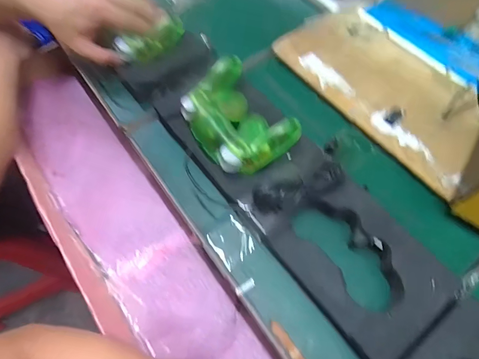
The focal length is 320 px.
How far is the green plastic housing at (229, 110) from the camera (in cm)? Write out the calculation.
Edge pixels: (199, 81), (274, 160)
True size ≈ 13.4 cm
Apparent size = √((274 - 199)² + (160 - 81)²) = 109 px
Depth = focal length × true size / apparent size = 320 × 13.4 / 109 = 39.3 cm
